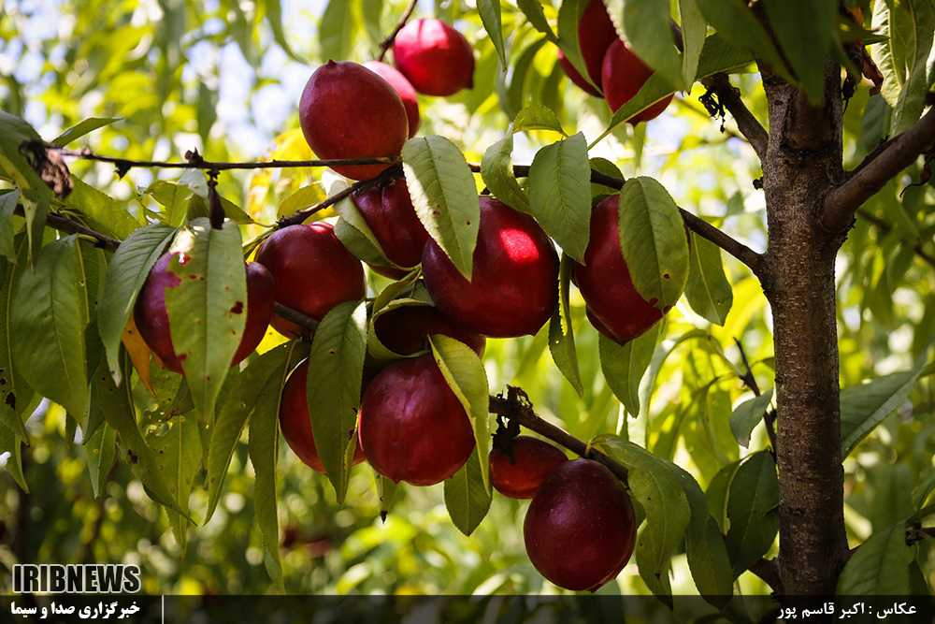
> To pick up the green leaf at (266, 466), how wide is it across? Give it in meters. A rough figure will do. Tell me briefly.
Roughly 0.03 m.
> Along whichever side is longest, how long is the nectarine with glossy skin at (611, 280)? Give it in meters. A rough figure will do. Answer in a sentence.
I make the nectarine with glossy skin at (611, 280) about 0.07 m.
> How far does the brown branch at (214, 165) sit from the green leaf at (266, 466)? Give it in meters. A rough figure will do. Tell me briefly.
Roughly 0.15 m in a straight line.
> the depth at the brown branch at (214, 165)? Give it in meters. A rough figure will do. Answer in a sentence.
Its depth is about 0.47 m.
